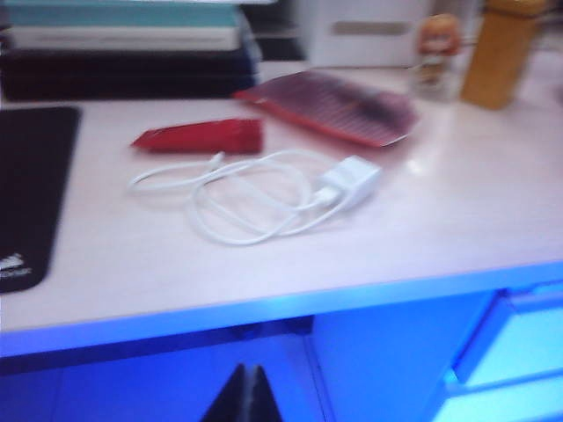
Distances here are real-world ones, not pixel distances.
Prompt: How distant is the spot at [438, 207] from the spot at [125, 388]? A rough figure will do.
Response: 898 mm

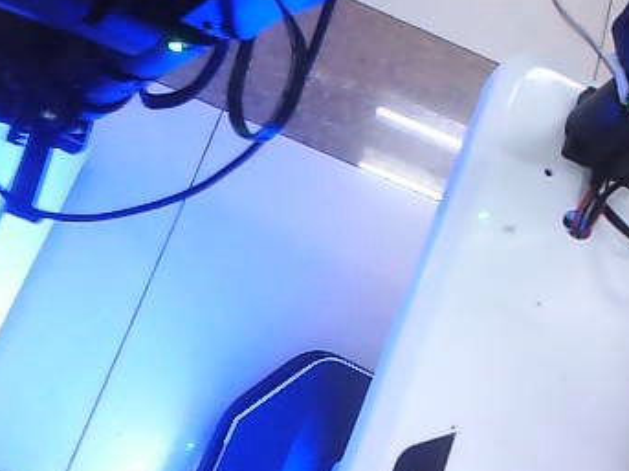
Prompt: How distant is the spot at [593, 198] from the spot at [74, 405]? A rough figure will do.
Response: 828 mm

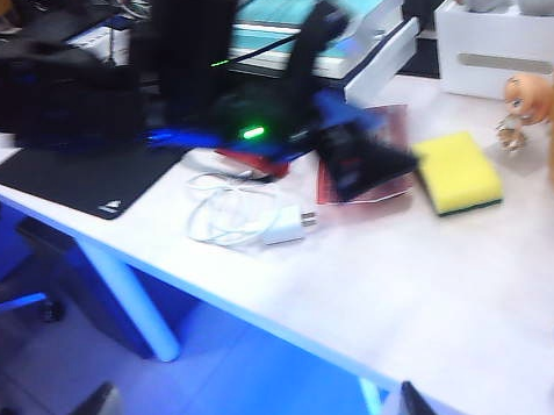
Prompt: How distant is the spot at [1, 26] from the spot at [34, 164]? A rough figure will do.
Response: 734 mm

